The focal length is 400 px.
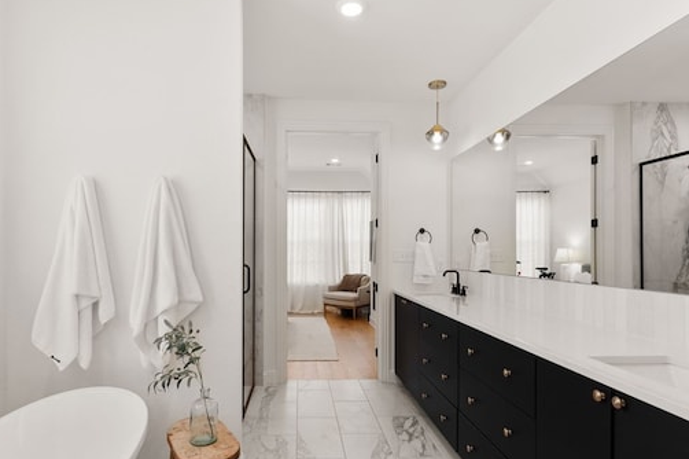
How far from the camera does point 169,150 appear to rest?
6.61 ft

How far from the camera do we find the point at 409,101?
12.9 feet

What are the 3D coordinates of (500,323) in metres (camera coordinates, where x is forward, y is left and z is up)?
(2.13, -0.80, -0.49)

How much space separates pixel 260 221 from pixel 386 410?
192 centimetres

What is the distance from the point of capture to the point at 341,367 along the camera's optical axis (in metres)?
4.24

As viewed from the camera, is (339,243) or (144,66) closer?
(144,66)

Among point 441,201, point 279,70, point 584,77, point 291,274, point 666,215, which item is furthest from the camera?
point 291,274

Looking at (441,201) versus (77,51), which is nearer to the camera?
(77,51)

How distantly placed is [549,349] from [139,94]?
7.15ft

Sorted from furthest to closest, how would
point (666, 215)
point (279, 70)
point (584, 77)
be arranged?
point (279, 70), point (584, 77), point (666, 215)

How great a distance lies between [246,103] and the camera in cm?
370

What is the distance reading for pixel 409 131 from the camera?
397 cm

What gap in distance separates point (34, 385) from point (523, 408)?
228cm

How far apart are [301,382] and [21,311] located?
2409 mm

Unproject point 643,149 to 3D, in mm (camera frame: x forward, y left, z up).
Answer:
(1852, -1271, 338)

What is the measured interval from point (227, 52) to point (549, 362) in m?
2.02

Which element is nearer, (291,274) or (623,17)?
(623,17)

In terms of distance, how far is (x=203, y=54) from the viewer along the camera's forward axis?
2070 mm

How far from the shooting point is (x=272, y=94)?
3.70 metres

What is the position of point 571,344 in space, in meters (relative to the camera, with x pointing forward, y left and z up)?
(1.68, -0.91, -0.47)

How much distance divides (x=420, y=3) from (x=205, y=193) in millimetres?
1639

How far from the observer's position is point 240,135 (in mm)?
2074

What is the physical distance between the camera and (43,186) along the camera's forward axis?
6.27ft
